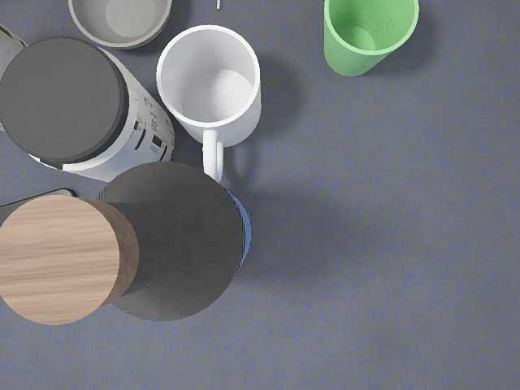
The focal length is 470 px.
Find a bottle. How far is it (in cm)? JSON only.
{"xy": [110, 248], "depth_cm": 11.0}
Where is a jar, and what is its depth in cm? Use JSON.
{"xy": [81, 110], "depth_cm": 27.1}
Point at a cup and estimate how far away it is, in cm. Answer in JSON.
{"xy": [366, 32], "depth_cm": 41.5}
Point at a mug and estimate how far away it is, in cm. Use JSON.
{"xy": [211, 88], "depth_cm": 41.3}
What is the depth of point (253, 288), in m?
0.407
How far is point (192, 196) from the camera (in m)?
0.200
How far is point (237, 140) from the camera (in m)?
0.403
